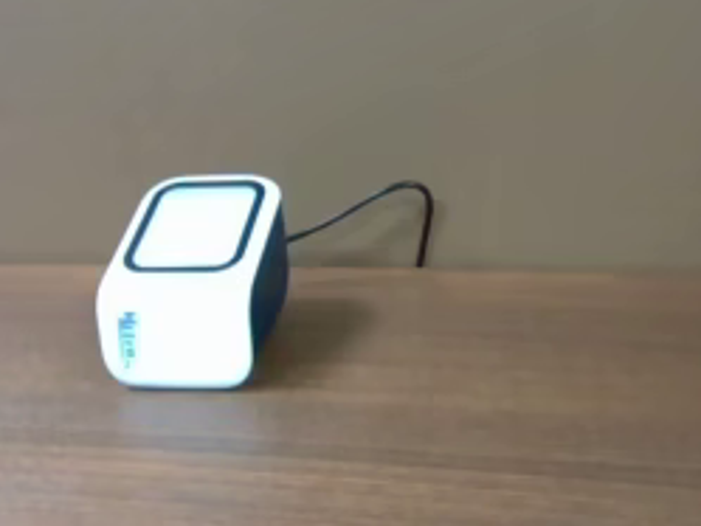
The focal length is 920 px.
The surface at (x=99, y=130) is at a depth of 0.67 m.
In the depth comparison of the surface at (x=29, y=209) and the surface at (x=381, y=130), the closer one is the surface at (x=381, y=130).
In the depth comparison of the surface at (x=395, y=457) and the surface at (x=173, y=375), the closer one is the surface at (x=395, y=457).
Between the surface at (x=139, y=313) and the surface at (x=116, y=43), the lens is nearest to the surface at (x=139, y=313).
Straight-line distance, the surface at (x=395, y=457) to the surface at (x=173, y=375): 0.14 m.
